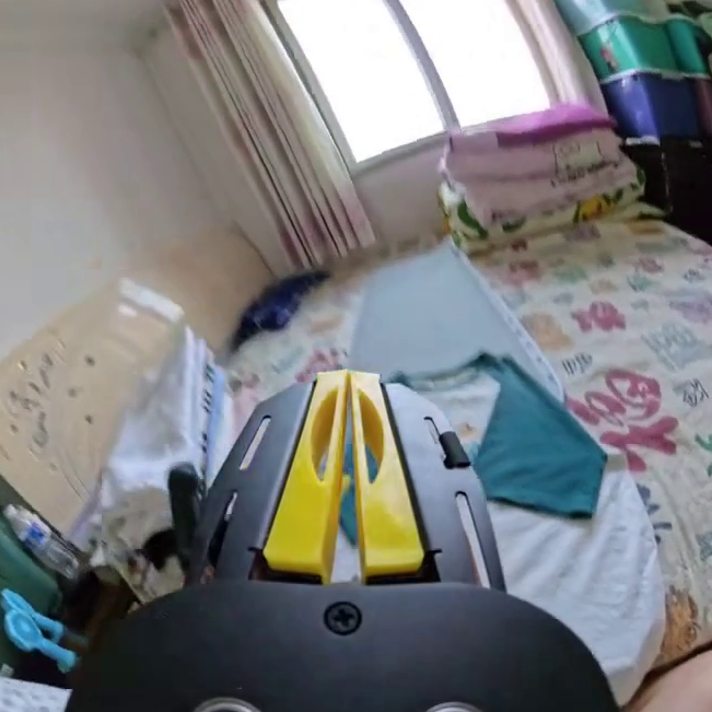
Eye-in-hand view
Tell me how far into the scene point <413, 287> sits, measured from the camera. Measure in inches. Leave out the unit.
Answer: 51.5
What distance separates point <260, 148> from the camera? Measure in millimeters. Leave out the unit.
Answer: 1697
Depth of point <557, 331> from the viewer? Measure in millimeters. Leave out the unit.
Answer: 704
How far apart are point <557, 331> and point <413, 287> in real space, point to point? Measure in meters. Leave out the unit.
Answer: 0.699
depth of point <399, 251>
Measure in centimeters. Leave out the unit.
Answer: 193.5
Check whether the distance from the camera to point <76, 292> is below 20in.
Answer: no
